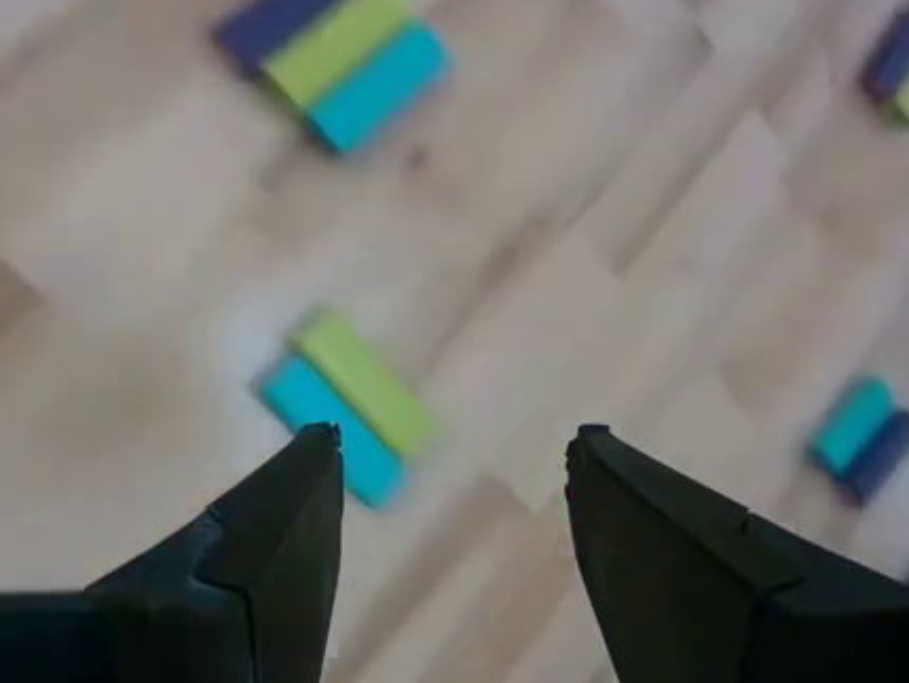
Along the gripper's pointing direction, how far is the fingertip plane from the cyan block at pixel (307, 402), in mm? 172 mm
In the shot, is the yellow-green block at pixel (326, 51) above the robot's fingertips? Yes
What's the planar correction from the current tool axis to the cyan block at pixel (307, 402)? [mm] Left 48 mm and down 73 mm
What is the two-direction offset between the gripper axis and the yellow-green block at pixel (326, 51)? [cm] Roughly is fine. Left 4 cm and up 7 cm
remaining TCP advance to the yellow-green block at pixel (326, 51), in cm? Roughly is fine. 23 cm
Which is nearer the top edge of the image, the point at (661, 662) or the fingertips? The fingertips
